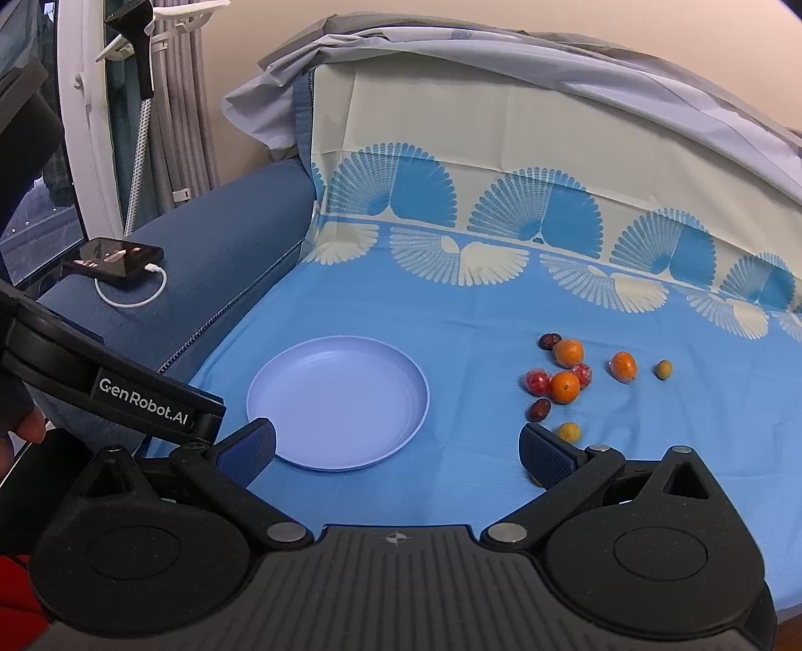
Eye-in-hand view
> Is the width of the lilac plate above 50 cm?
no
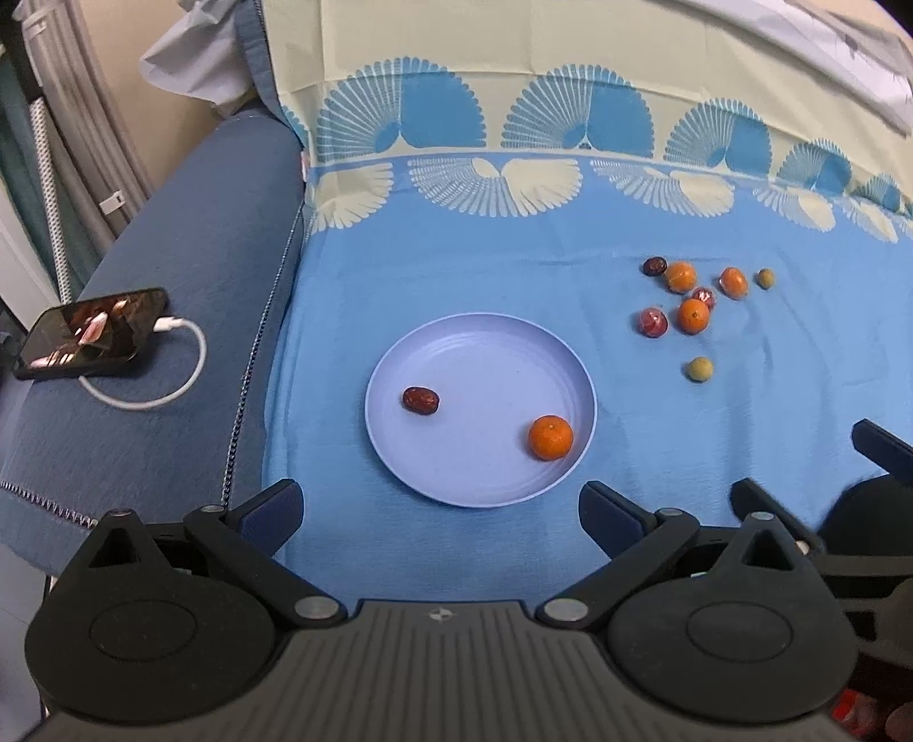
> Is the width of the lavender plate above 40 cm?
no
